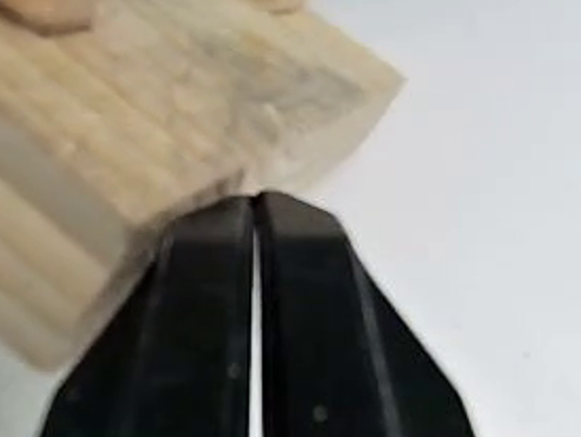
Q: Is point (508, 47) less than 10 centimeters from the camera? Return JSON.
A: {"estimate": false}
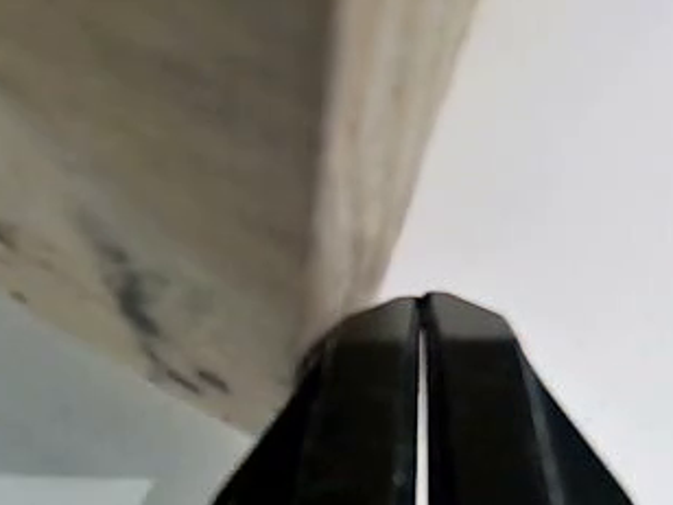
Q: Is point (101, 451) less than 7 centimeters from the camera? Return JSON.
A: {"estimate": false}
